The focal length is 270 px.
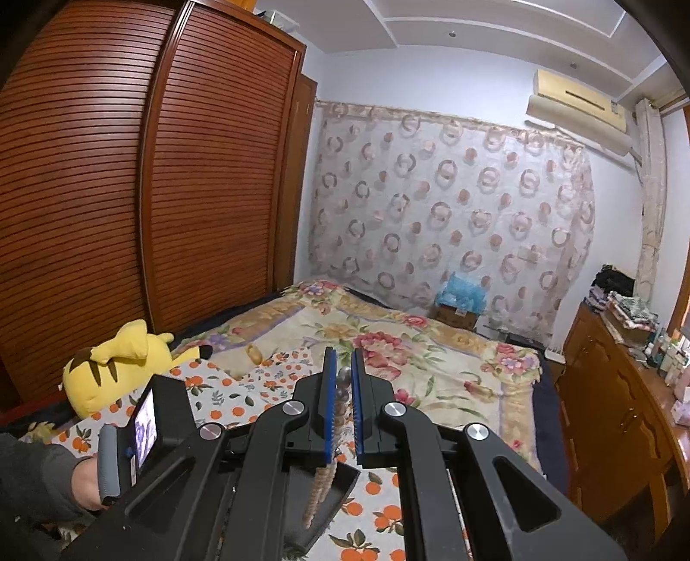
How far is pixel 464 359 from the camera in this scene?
3.624 feet

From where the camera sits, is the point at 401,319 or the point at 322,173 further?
the point at 322,173

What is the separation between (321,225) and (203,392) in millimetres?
2032

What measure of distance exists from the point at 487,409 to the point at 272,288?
1243 millimetres

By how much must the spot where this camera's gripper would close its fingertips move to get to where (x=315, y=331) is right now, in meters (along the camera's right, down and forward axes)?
(-0.132, 0.145, 1.074)

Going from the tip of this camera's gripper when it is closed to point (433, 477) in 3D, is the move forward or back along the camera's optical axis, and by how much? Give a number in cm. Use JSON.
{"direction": "back", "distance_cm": 7.8}

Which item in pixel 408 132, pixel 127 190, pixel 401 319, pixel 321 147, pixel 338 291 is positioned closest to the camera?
pixel 127 190

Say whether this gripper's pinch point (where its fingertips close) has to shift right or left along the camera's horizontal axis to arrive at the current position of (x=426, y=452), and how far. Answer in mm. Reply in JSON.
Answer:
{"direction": "right", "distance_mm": 21}

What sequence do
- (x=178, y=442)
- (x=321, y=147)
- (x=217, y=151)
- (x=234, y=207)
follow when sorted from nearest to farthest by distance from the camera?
(x=178, y=442) < (x=217, y=151) < (x=234, y=207) < (x=321, y=147)

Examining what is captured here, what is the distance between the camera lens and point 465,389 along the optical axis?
0.91 m

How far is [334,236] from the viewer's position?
226.7cm

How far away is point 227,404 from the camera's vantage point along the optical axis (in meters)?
0.41

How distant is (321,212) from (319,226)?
13.2 cm

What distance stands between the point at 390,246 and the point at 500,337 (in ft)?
3.74

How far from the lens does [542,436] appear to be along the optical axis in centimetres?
65.0

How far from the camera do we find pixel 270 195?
1.24 meters

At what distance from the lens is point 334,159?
2.05 m

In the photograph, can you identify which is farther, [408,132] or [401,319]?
[408,132]

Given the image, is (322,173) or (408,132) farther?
(322,173)

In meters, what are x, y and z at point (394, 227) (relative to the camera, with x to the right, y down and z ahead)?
(0.395, -0.501, 2.010)

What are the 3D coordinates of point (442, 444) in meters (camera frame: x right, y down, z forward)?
(0.030, 0.046, 0.066)

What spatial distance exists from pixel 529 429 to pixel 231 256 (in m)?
1.43

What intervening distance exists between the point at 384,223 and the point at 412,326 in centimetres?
101.7

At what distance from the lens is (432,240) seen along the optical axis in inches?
75.29

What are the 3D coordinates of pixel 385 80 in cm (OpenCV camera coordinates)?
(34.1, -172.6, 165.7)

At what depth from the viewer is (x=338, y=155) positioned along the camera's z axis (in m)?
2.03

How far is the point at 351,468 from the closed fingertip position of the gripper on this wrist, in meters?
0.24
